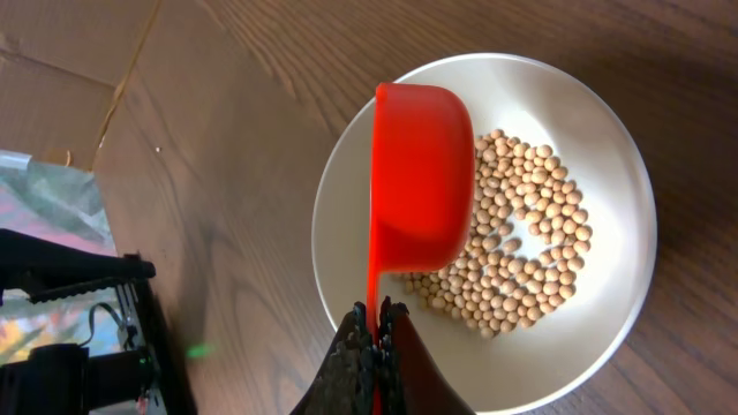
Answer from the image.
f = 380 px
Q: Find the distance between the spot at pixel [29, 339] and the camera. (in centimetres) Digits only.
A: 102.7
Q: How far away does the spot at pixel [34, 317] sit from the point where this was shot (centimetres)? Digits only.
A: 100.5
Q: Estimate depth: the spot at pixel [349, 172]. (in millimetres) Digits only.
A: 231
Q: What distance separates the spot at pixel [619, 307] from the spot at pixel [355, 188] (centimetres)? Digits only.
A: 14.9
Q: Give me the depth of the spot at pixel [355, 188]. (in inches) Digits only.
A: 9.3
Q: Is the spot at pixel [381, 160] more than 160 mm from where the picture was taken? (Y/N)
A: N.
